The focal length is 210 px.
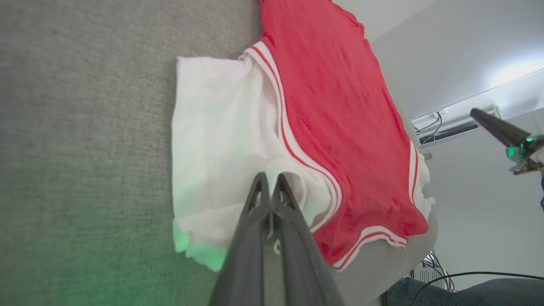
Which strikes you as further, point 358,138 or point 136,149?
point 358,138

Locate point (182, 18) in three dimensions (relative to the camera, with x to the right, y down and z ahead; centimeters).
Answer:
(-5.3, -7.8, 12.5)

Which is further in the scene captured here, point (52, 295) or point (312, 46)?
point (312, 46)

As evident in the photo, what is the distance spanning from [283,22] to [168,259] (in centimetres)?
19.5

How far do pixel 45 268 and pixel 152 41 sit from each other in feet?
0.364

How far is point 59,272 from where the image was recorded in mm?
75

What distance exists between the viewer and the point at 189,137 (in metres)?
0.107

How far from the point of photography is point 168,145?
4.18 inches

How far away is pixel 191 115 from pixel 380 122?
0.865 ft

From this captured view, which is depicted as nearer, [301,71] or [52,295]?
[52,295]

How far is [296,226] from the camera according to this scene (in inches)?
2.84

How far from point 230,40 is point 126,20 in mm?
62

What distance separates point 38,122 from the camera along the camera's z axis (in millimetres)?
78

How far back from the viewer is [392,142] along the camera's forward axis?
11.87 inches

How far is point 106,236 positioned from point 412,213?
0.326 metres

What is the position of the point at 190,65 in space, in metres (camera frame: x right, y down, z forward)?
(-0.045, -0.046, 0.119)

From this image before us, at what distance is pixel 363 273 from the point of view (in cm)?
21.4

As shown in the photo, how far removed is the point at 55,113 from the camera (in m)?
0.081

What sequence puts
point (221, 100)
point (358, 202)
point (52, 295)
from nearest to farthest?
point (52, 295) → point (221, 100) → point (358, 202)

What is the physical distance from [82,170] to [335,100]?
20.5 cm

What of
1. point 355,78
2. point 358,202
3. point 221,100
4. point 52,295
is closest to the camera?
point 52,295

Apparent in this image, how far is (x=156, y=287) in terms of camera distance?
9.4 centimetres

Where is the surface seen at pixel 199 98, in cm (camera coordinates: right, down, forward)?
(-3.9, -2.6, 11.4)
